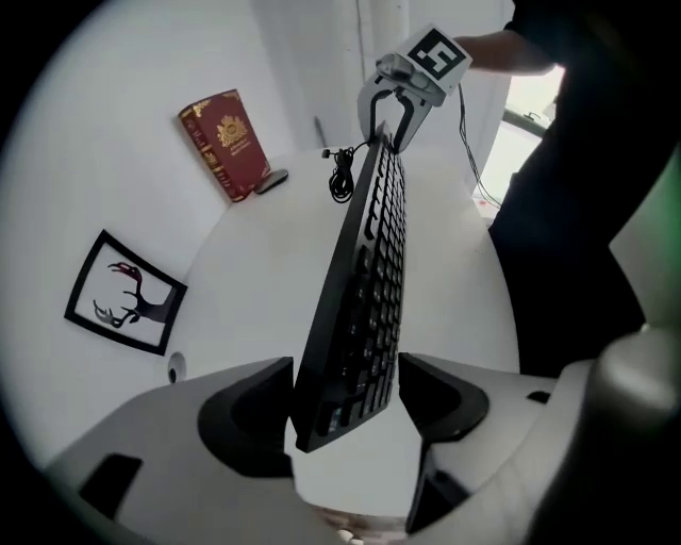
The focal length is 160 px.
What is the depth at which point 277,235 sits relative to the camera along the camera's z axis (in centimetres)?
27.7

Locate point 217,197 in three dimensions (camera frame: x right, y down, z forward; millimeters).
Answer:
(-326, -205, 335)

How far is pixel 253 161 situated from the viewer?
0.37 metres

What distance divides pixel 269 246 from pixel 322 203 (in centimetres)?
13.2

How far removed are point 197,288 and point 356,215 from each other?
33.3 cm

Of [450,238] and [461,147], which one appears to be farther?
[461,147]

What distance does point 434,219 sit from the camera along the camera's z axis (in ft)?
0.79

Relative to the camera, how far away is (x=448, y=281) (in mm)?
188

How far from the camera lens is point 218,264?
0.892 ft

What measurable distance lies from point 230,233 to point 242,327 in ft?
0.75

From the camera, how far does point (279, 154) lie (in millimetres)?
544

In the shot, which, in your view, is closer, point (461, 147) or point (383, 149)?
point (383, 149)

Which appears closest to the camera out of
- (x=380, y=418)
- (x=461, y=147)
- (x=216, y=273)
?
(x=380, y=418)

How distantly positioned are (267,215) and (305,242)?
137 millimetres

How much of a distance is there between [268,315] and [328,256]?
0.12 m

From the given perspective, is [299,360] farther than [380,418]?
Yes

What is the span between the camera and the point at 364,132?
198mm

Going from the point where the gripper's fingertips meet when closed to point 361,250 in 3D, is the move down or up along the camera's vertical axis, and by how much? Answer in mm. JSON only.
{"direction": "up", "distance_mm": 72}

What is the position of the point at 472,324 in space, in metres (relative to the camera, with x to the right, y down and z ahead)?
(0.157, 0.059, 0.157)

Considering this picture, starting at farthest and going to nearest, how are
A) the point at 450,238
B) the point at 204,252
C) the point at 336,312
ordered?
the point at 204,252 > the point at 450,238 > the point at 336,312

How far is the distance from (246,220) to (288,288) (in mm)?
226

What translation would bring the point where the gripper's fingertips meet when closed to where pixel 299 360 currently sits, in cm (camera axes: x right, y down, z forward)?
(-5.8, 4.6, 6.2)

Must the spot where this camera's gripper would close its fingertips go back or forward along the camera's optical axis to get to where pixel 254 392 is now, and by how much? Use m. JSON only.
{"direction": "back", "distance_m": 0.053}

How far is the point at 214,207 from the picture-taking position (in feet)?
1.09

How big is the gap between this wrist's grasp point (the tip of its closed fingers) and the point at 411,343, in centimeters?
8.9

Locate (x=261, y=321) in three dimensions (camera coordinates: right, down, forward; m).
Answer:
(-0.111, 0.064, 0.202)

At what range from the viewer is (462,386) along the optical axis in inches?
2.05
